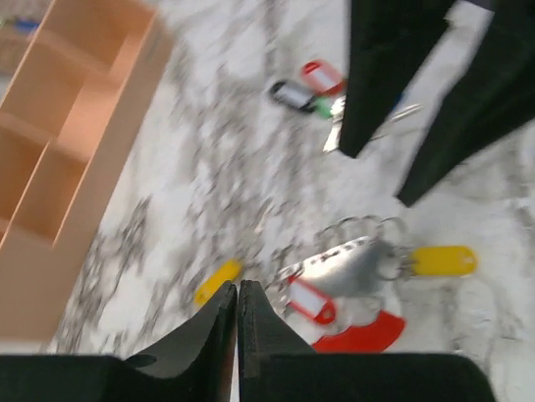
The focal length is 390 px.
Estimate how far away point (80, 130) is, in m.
0.363
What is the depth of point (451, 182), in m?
0.302
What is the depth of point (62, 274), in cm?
33.0
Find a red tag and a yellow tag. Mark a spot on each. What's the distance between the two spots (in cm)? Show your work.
Red tag: at (318, 74), depth: about 35.0 cm
Yellow tag: at (441, 260), depth: about 28.6 cm
Offset across the image: about 18.6 cm
Depth offset = 35.0 - 28.6 = 6.4 cm
Total distance = sqrt(offset across the image^2 + depth offset^2) = sqrt(18.6^2 + 6.4^2) = 19.7 cm
